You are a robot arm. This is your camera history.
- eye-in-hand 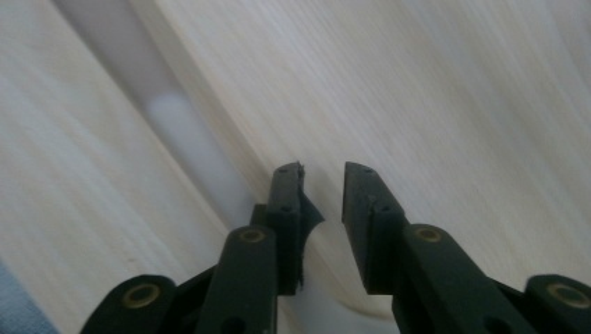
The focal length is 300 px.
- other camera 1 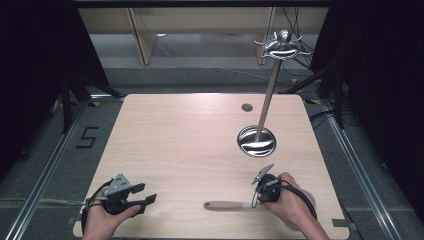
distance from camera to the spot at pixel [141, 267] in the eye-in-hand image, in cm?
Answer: approximately 12.4 centimeters
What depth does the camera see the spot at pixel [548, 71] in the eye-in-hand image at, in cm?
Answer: approximately 13.3 centimeters
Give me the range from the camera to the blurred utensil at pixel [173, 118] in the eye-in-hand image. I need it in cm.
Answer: approximately 12.4 centimeters
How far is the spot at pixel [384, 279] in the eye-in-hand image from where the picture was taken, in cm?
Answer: approximately 7.7 centimeters
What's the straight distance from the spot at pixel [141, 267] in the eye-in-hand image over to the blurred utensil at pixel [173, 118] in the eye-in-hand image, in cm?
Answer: approximately 6.3 centimeters
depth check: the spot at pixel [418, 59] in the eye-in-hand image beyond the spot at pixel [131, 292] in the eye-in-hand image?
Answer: yes
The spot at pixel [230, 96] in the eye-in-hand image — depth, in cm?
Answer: approximately 12.5 centimeters
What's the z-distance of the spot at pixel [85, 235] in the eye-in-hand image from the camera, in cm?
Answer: approximately 12.2 centimeters
